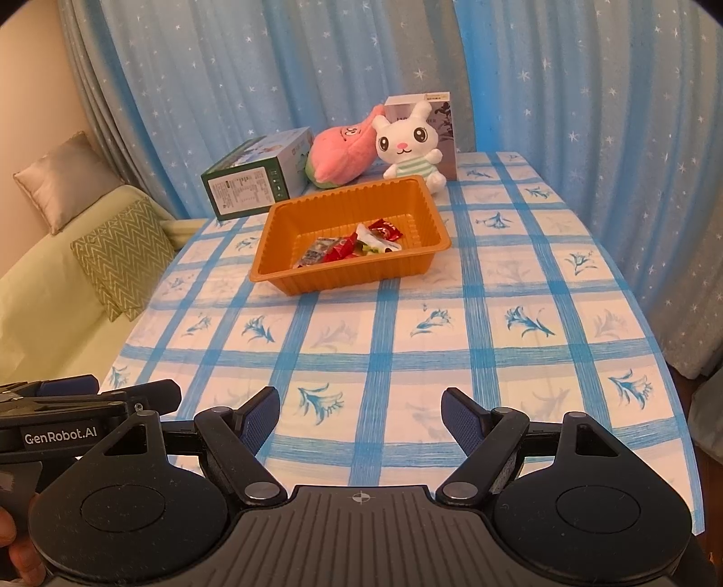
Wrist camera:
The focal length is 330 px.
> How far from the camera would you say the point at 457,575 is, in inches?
1.4 inches
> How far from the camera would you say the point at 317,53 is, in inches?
28.5 inches
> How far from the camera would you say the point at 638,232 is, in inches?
29.0 inches
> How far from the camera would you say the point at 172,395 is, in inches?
6.5 inches
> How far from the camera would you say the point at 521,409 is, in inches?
11.8 inches
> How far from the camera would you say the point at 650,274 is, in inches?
31.4 inches
